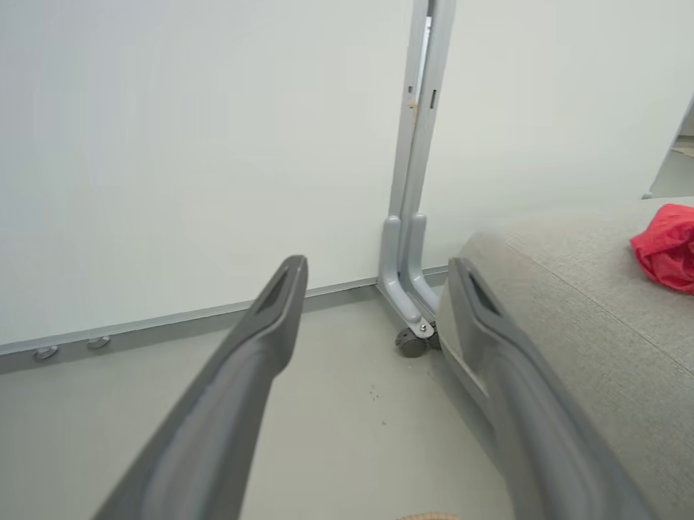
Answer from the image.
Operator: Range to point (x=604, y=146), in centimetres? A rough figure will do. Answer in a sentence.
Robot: I'd say 96 centimeters.
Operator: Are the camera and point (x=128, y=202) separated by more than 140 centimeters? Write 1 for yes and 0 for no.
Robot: 0
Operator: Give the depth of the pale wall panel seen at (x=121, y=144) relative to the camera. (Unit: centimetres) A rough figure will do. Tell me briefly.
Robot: About 56 centimeters.
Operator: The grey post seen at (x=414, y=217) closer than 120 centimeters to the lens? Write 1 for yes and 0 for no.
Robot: 1
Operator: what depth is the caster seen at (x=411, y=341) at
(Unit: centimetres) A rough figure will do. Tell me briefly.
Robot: 74 centimeters, roughly.
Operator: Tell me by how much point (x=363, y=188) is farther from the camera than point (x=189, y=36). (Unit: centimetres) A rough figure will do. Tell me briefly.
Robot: 22 centimeters farther.
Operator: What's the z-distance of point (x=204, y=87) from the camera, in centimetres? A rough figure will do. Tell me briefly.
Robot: 57 centimeters, roughly.
